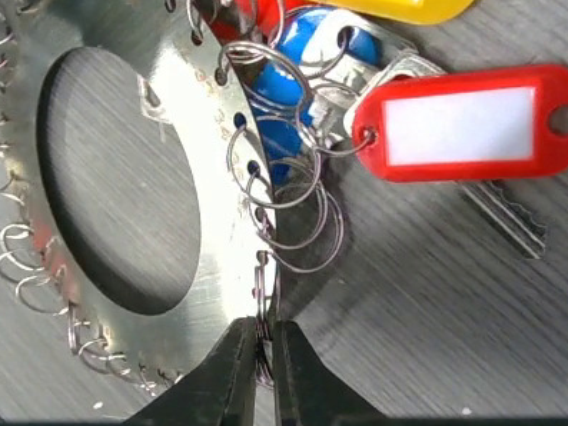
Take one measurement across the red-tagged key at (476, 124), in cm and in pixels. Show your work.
Physical span ≈ 2.1 cm
Edge pixels: (472, 72), (482, 179)
Span in the image = √((482 − 472)² + (179 − 72)²) = 107 px
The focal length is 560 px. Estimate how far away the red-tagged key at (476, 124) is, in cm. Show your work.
Distance = focal length × physical span ÷ span in the image = 560 × 2.1 ÷ 107 = 11.0 cm
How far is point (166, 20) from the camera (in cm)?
14.4
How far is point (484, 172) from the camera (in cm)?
11.4
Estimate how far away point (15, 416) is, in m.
0.315
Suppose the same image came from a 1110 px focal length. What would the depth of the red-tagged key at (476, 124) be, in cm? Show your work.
Distance = focal length × physical span ÷ span in the image = 1110 × 2.1 ÷ 107 = 21.8 cm
